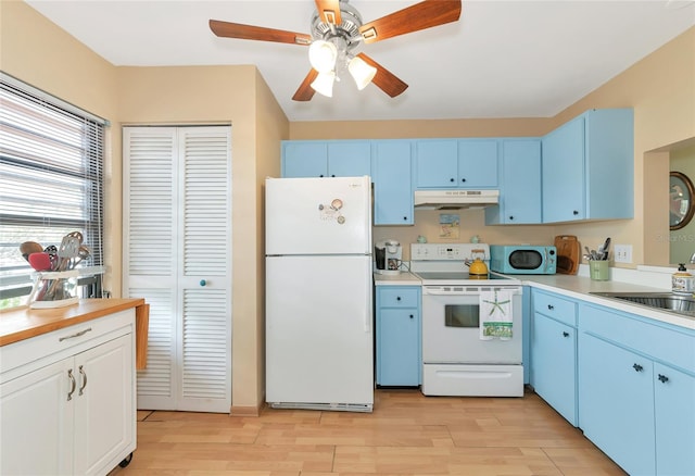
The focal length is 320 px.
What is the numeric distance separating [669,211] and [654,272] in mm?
478

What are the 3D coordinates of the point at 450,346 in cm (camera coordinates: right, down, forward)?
(81, 85, 255)

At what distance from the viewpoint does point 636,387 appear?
1.54m

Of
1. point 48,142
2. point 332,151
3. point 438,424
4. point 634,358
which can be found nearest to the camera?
point 634,358

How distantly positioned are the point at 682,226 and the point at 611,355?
4.37 ft

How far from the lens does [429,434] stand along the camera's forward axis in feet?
6.79

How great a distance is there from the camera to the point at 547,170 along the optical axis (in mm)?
2869

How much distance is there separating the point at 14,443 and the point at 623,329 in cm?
265

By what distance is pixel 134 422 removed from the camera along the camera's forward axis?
1772 mm

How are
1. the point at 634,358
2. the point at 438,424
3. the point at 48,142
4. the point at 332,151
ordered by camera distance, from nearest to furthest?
the point at 634,358 → the point at 48,142 → the point at 438,424 → the point at 332,151

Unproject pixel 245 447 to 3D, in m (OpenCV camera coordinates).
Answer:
(-0.61, 1.26, 1.95)

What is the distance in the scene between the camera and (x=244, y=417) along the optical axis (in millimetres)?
2258

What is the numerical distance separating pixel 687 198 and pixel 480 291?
1531 mm

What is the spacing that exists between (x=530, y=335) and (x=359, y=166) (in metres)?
2.01

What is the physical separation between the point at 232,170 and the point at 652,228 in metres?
2.95

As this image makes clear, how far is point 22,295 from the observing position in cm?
169

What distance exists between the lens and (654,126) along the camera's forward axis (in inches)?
83.9

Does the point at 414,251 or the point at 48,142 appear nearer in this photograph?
the point at 48,142

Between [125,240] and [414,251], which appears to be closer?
[125,240]

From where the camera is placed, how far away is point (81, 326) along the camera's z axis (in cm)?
146

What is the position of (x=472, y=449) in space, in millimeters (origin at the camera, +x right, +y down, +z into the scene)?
(747, 1258, 1923)

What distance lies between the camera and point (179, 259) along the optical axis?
2.31 meters

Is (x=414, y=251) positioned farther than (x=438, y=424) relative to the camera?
Yes
